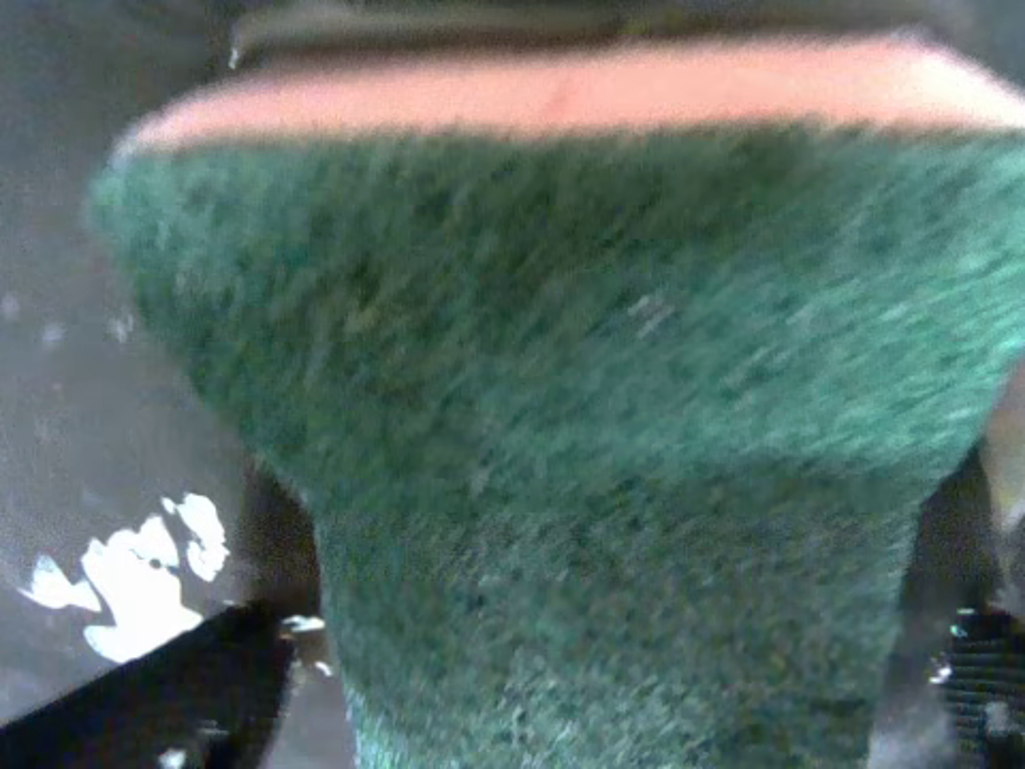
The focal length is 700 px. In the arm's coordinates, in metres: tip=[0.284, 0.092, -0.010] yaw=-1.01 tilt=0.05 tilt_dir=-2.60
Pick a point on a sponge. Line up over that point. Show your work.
Sponge: at (607, 362)
Going straight down, the gripper lands at: (610, 632)
Error right in the picture ≈ -0.001 m
Error up in the picture ≈ 0.050 m
Picture right, in the arm's axes = (cos(yaw), sin(yaw)) = (cos(-1.01), sin(-1.01)) = (0.532, -0.847)
Picture up, in the arm's axes = (-sin(yaw), cos(yaw)) = (0.847, 0.532)
Move = error right * picture right + error up * picture up = -0.001 * (0.532, -0.847) + 0.050 * (0.847, 0.532) = (0.042, 0.027) m
New position = tip + move = (0.284, 0.092) + (0.042, 0.027) = (0.326, 0.119) m
Distance to move = sqrt(0.042^2 + 0.027^2) = 0.050 m
Lined up before moving (within 0.02 m)? 0.050 >= 0.02, so no
